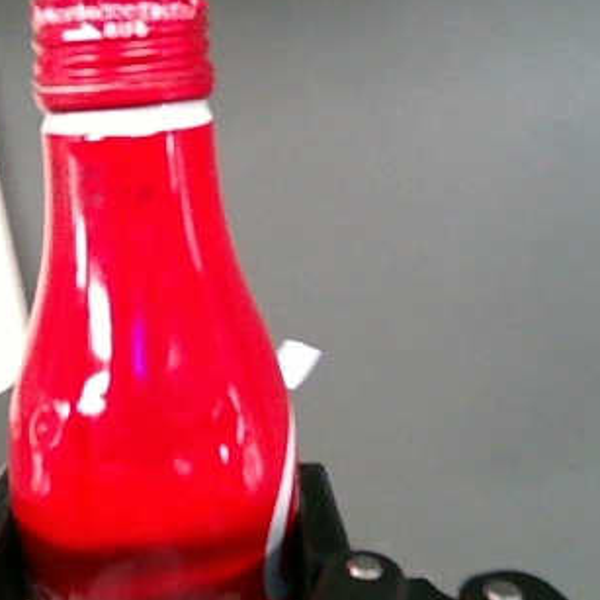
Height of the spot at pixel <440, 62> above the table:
0 centimetres
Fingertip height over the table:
30 centimetres
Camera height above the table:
44 centimetres
